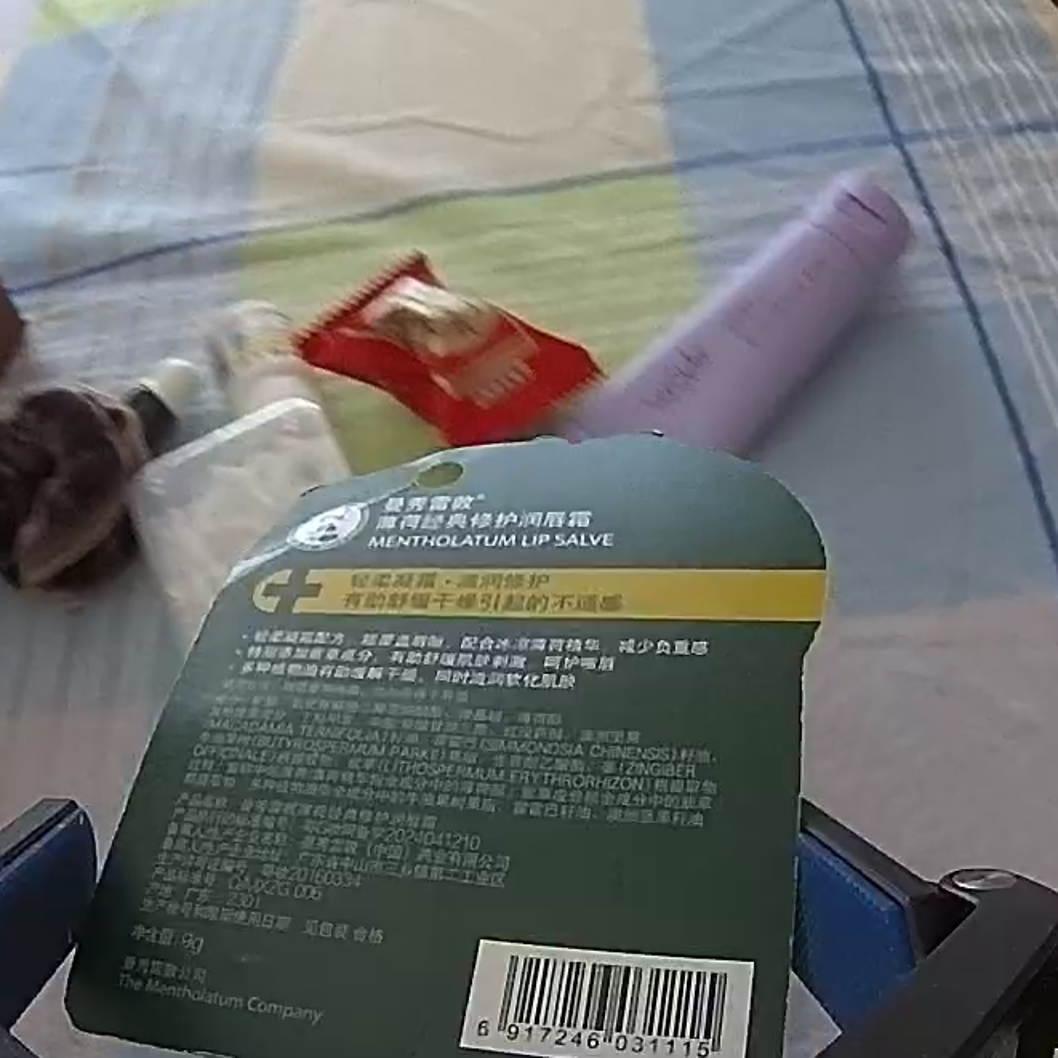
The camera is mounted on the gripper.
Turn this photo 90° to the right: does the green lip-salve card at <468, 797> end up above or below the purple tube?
above
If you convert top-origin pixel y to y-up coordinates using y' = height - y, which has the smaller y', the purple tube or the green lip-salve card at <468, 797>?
the green lip-salve card
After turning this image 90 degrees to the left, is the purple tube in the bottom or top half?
top
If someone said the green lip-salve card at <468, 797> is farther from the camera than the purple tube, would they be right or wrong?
wrong
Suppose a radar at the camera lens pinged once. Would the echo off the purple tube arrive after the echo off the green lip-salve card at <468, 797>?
yes
